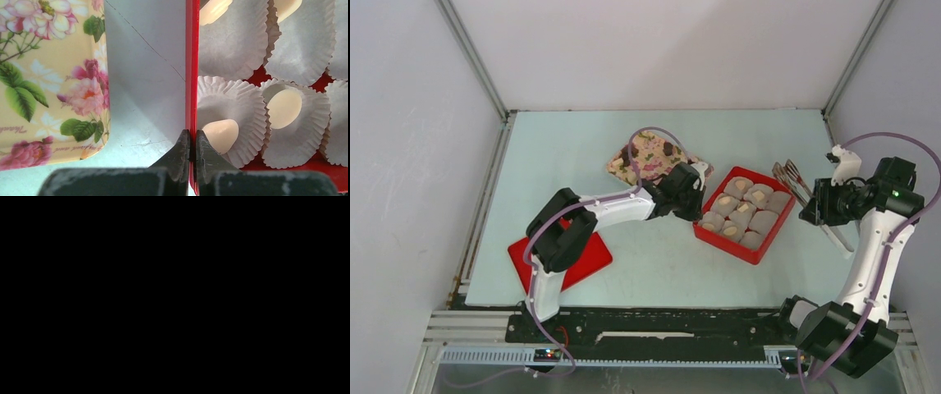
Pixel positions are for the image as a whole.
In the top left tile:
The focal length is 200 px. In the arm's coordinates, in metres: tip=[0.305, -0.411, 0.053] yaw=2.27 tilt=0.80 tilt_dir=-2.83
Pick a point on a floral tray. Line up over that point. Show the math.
Floral tray: pixel (50, 78)
Going straight down, the gripper lands at: (177, 123)
Gap right in the image ≈ -0.097 m
Gap up in the image ≈ 0.042 m
Image right, in the arm's axes = (cos(yaw), sin(yaw)) = (cos(2.27), sin(2.27)) = (-0.644, 0.765)
Image up, in the arm's axes = (-sin(yaw), cos(yaw)) = (-0.765, -0.644)
Move = gap right × image right + gap up × image up = -0.097 × (-0.644, 0.765) + 0.042 × (-0.765, -0.644) = (0.030, -0.101) m
New position = tip + move = (0.305, -0.411) + (0.030, -0.101) = (0.335, -0.512) m
Length of the move = √(0.030² + (-0.101)²) = 0.105 m
Lined up already (within 0.02 m)? 0.105 ≥ 0.02, so no
